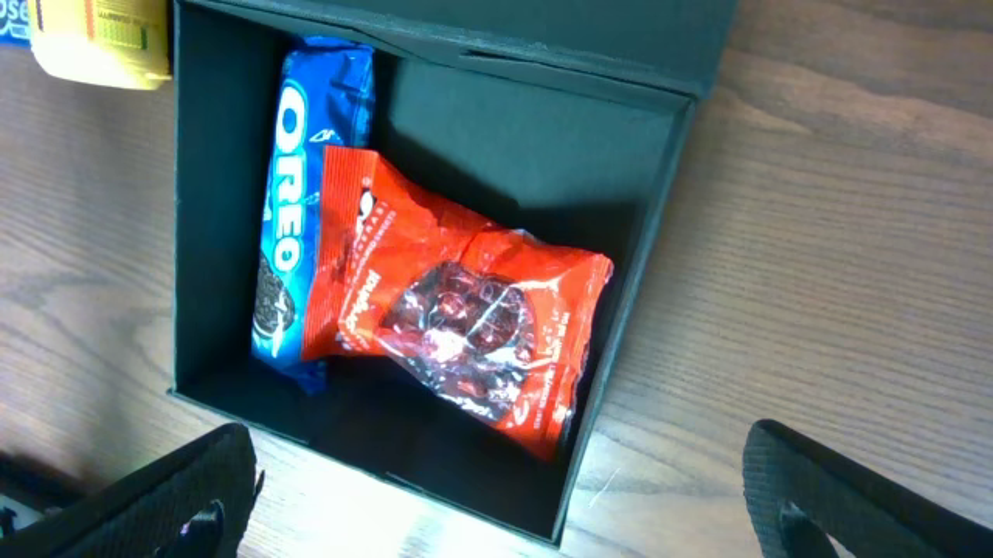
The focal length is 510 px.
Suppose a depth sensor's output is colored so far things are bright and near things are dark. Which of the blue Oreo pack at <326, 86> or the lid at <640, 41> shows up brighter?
The blue Oreo pack
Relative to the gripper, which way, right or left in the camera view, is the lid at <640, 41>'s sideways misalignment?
Right
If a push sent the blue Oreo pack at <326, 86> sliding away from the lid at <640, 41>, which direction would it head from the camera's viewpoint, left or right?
Left
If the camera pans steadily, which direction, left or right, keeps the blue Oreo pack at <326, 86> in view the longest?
Left
